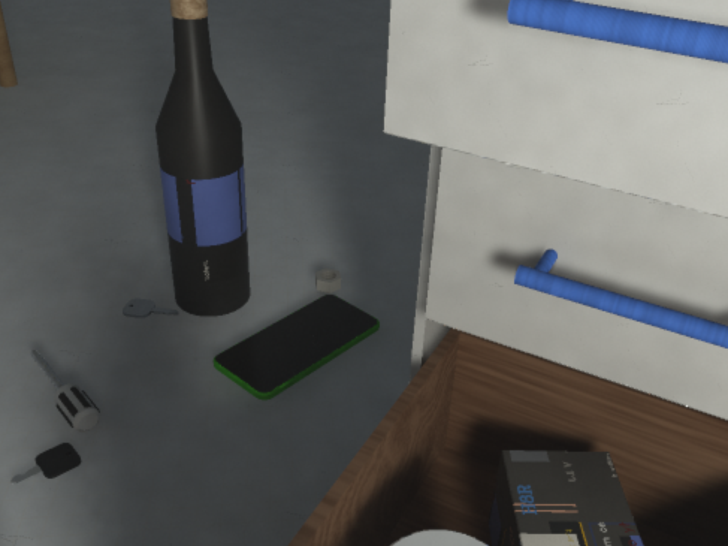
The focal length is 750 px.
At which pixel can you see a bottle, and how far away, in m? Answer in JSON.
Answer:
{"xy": [202, 172], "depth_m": 0.677}

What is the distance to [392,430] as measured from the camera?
464 mm

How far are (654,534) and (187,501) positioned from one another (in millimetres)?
343

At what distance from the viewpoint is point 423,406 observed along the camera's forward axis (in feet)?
1.683

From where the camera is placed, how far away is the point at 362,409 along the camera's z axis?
0.655m

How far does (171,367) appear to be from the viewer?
69.4 centimetres

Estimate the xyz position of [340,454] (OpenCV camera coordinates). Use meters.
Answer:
(-0.019, 0.146, 0.610)

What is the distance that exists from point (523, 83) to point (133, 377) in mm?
491

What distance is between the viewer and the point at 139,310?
76.0cm

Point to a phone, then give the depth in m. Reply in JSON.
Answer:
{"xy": [295, 346], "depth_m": 0.712}

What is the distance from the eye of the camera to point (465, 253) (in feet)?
1.486

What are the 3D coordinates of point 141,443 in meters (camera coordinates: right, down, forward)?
(-0.178, 0.137, 0.613)

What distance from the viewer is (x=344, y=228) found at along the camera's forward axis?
92.4 cm

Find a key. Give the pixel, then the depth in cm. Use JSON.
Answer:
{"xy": [51, 464], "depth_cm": 58.8}

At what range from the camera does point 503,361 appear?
1.763 ft

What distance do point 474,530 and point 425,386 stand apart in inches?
4.72

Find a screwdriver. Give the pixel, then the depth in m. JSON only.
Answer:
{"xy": [71, 400], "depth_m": 0.621}
